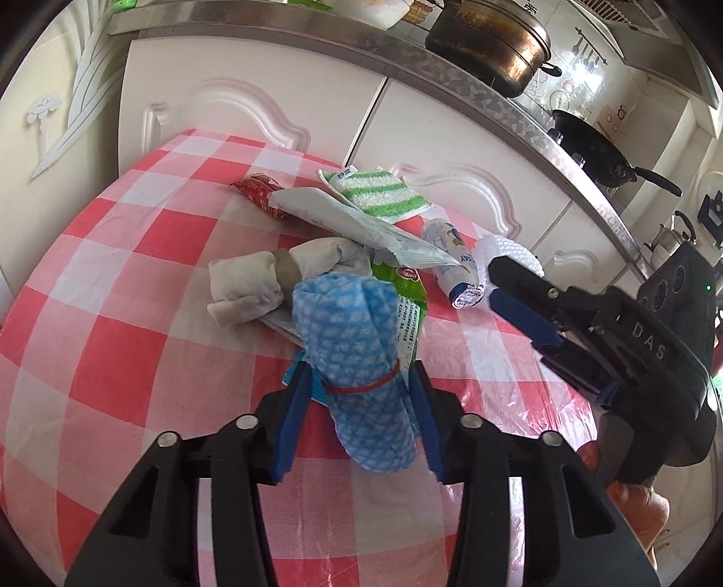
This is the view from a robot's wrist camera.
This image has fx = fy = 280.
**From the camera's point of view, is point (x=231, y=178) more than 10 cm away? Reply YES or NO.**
YES.

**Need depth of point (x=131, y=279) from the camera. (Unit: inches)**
Roughly 5.4 in.

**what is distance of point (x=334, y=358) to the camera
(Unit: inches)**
Roughly 4.1 in.

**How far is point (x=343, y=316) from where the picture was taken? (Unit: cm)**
Roughly 9.9 cm.

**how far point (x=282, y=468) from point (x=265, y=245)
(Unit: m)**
Roughly 0.176 m.

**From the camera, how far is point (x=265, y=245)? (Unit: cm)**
Roughly 20.8 cm.

